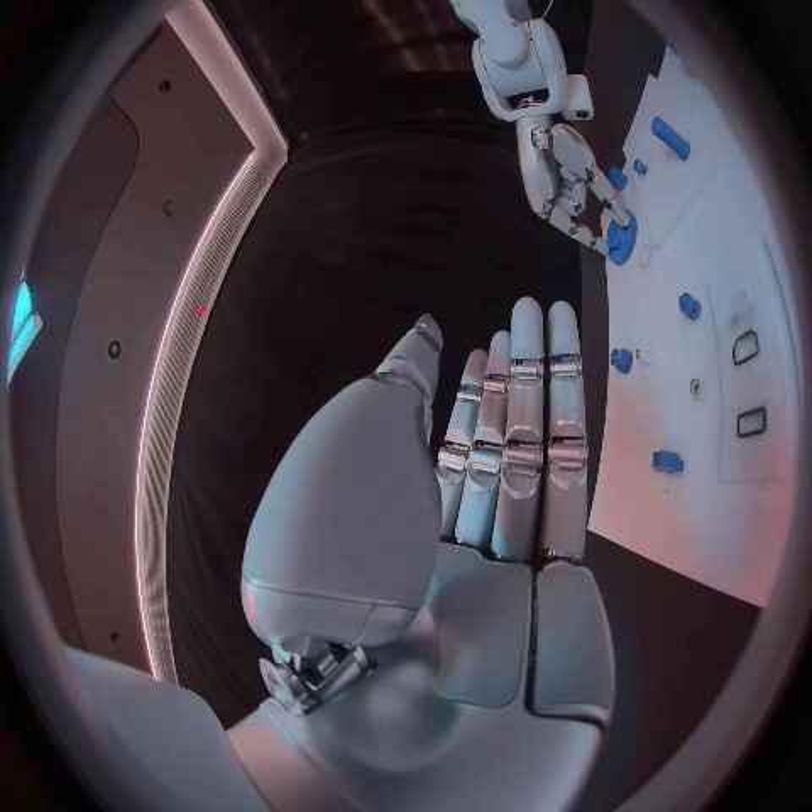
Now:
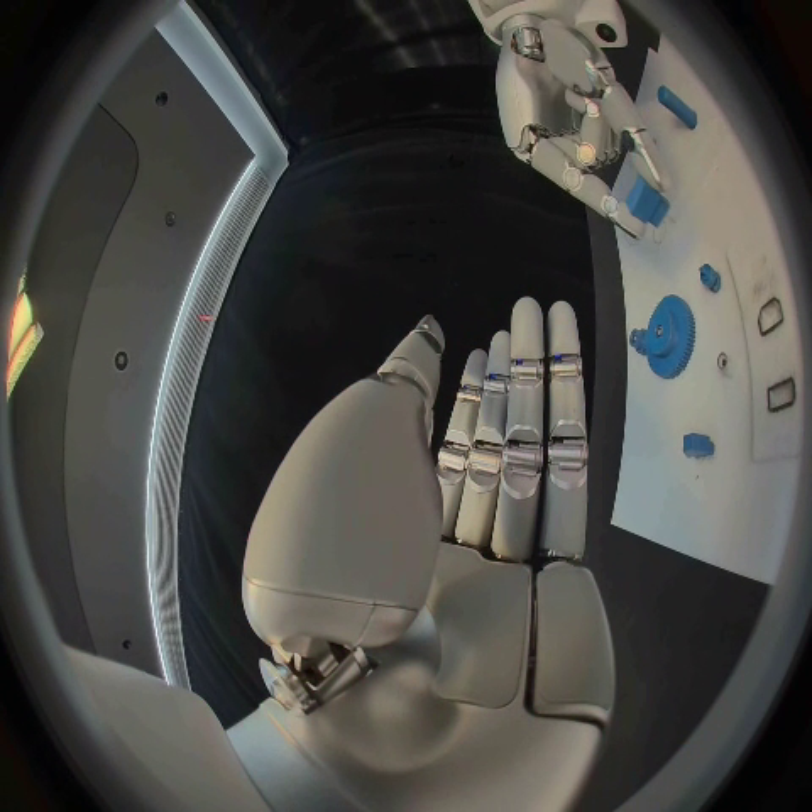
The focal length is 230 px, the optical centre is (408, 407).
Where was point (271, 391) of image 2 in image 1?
[265, 387]
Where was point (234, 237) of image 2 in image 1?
[231, 230]
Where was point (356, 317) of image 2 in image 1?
[351, 317]
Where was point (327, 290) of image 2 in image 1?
[323, 289]
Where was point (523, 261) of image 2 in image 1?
[517, 271]
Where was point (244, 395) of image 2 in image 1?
[237, 389]
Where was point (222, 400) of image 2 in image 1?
[215, 393]
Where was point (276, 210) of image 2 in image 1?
[274, 205]
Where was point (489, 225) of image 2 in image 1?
[485, 234]
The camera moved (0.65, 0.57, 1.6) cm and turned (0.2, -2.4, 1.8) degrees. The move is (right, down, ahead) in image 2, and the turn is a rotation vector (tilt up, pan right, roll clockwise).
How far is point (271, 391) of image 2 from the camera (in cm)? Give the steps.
Match in image 1: (265, 387)
Lens distortion: too large to triangulate
Depth ≈ 78.6 cm
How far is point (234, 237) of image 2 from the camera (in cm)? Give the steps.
Match in image 1: (231, 230)
Lens distortion: too large to triangulate
Depth ≈ 98.1 cm
